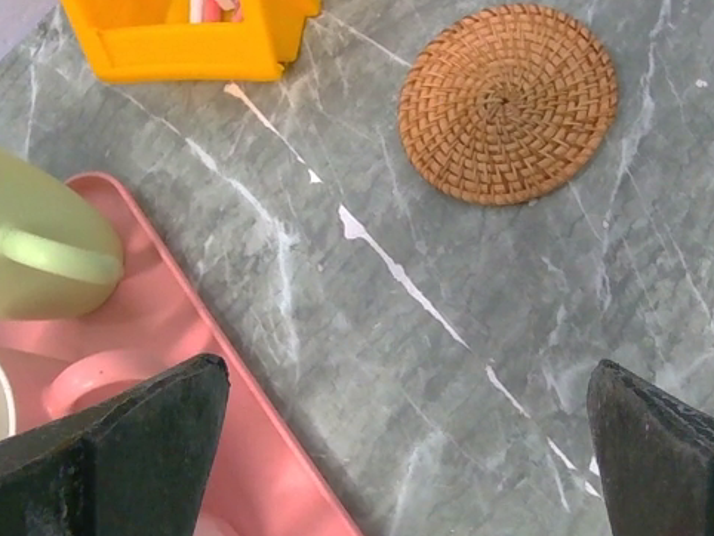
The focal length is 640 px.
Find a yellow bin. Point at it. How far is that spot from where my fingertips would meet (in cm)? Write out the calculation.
Where the fingertips would meet: at (403, 368), depth ≈ 14.9 cm
Yellow bin: at (181, 0), depth ≈ 39.2 cm
Ahead = object depth - fingertip depth = 39.2 - 14.9 = 24.3 cm
Right of the fingertips ≈ -14.7 cm
Down from the fingertips ≈ -19.8 cm
Distance = √(ahead² + right² + down²) = √(24.3² + (-14.7)² + (-19.8)²) = 34.6 cm
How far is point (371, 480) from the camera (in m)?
0.292
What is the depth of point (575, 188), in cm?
29.7
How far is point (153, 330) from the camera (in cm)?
34.2
